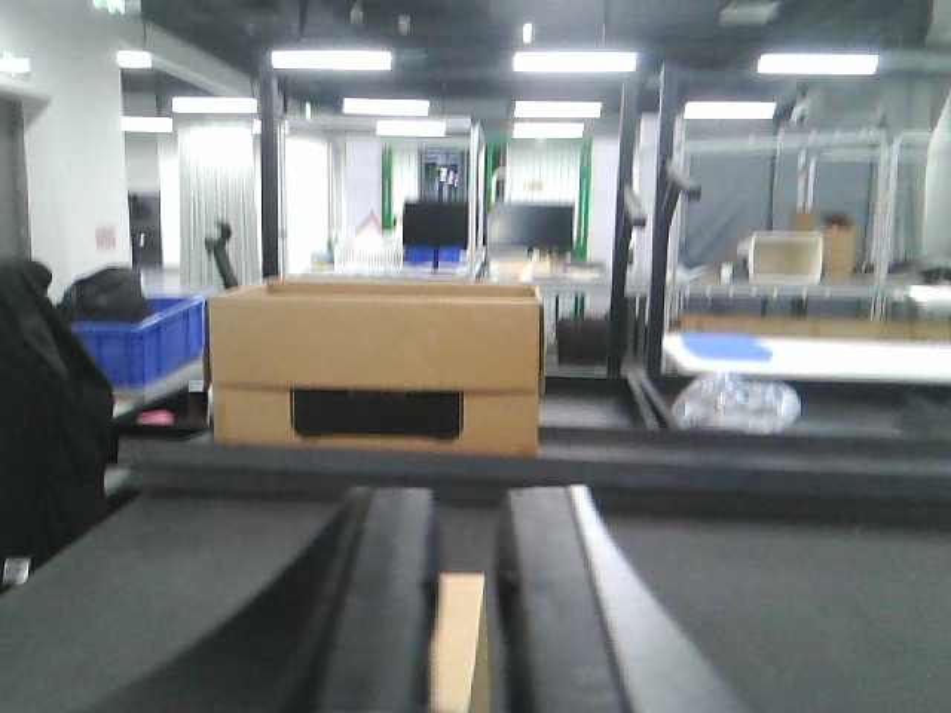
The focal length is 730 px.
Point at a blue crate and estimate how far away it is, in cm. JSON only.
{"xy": [137, 352], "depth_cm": 164.9}
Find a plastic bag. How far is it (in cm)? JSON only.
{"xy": [724, 401], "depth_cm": 172.1}
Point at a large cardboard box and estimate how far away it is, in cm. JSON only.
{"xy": [342, 364], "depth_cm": 101.5}
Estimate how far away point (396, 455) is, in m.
1.00
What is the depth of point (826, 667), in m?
0.67
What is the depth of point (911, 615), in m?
0.76
